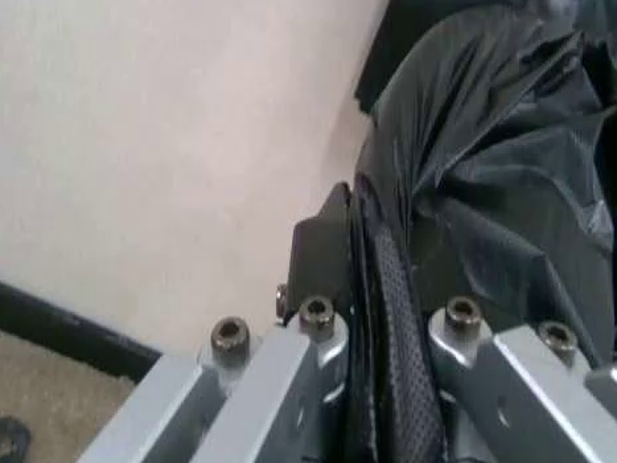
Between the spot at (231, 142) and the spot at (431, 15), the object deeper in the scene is the spot at (231, 142).
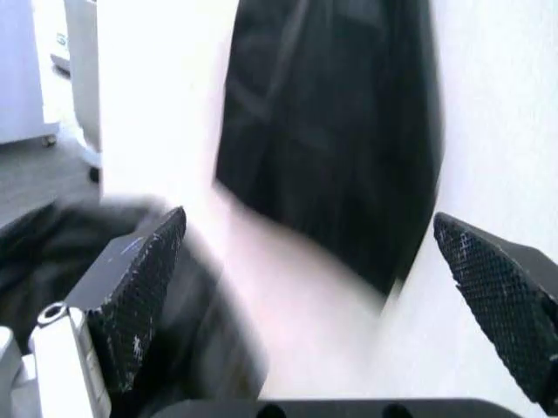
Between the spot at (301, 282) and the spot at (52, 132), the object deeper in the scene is the spot at (52, 132).
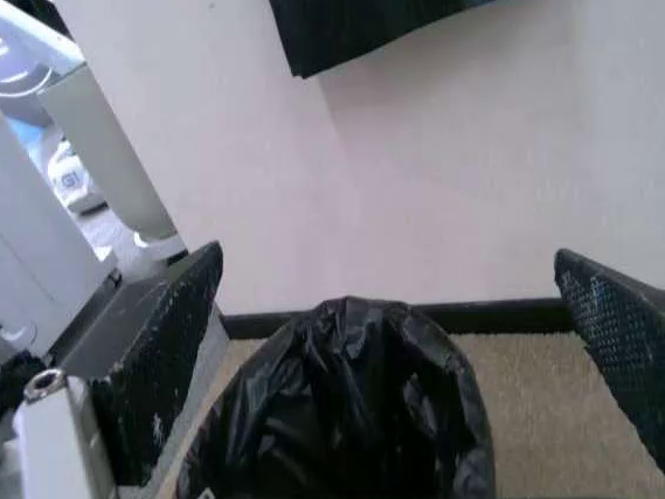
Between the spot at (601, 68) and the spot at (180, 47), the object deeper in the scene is the spot at (180, 47).
